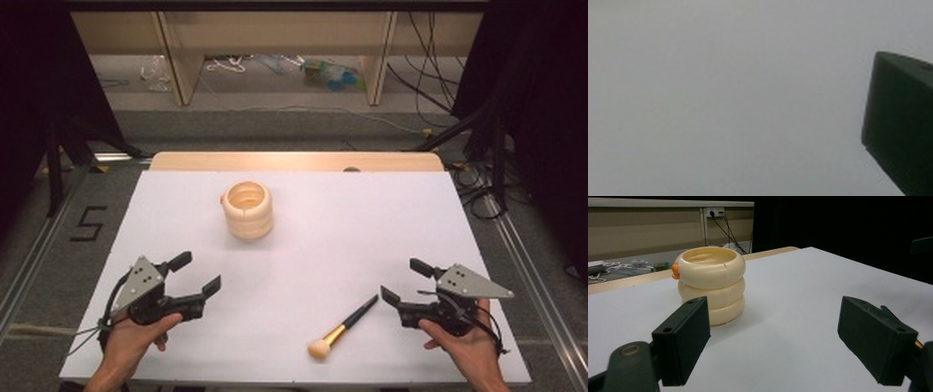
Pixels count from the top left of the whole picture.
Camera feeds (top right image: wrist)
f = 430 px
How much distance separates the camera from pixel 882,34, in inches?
13.3 in
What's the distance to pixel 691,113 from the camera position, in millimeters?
257 mm
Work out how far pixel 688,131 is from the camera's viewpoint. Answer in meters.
0.246 m
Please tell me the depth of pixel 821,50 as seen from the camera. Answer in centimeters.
31.7 cm
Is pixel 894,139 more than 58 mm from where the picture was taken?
Yes
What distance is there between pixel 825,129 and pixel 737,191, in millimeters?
67 mm
